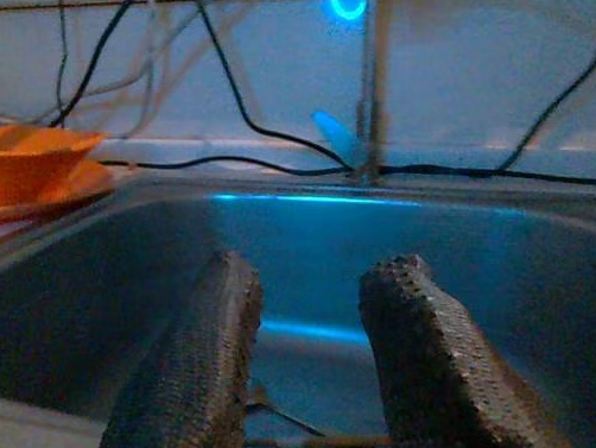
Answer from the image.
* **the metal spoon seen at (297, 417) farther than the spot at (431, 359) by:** 35.2 cm.
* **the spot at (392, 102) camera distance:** 52.6 cm.
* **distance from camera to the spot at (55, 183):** 44.7 cm.
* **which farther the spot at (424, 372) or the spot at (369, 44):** The spot at (369, 44).
